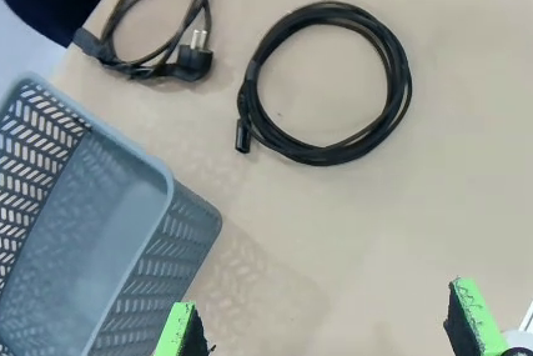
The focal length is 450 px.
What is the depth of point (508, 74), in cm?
42.1
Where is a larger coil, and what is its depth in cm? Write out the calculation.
Pixel: (327, 99)
Endpoints: (247, 67), (409, 100)
Span in pixels = √((409 - 247)² + (100 - 67)²) = 165 px
Actual span ≈ 16.2 cm
Depth = focal length × actual span / span in pixels = 450 × 16.2 / 165 = 44.2 cm
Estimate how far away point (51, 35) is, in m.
0.759
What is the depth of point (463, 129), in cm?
41.1
